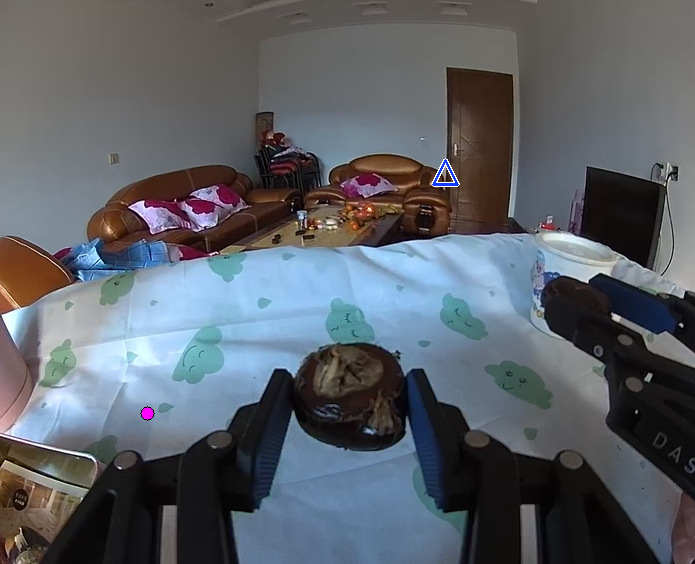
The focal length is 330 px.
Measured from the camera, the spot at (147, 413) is 0.7 feet away.
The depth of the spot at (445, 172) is 12.9 feet.
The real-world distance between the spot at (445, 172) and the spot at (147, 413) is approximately 14.1 feet.
